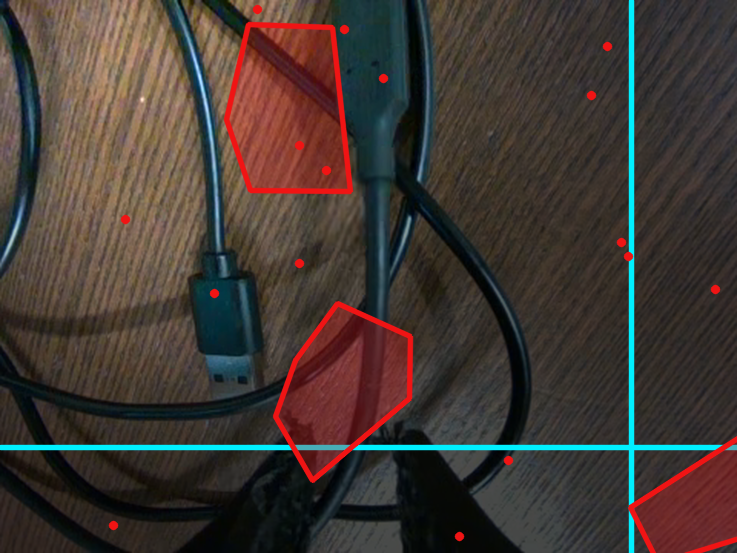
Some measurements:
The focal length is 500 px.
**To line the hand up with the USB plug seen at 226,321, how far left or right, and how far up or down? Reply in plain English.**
Approximately 3 cm to the left and 2 cm up.

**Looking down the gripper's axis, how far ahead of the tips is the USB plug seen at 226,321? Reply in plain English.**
2 cm along the approach axis.

